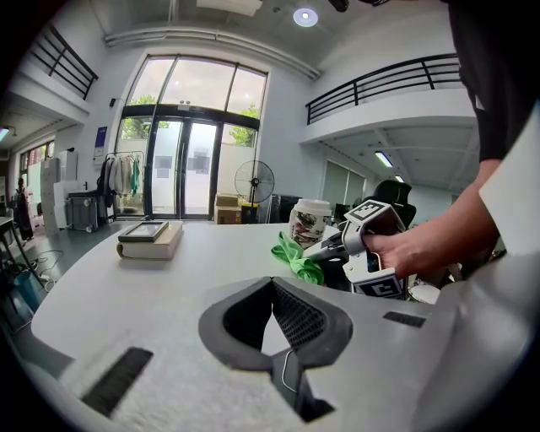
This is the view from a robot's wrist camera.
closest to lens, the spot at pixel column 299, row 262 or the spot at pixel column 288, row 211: the spot at pixel column 299, row 262
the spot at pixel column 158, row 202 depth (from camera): 7.8 feet
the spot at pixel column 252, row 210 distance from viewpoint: 9.3 feet
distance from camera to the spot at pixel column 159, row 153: 7.0 feet
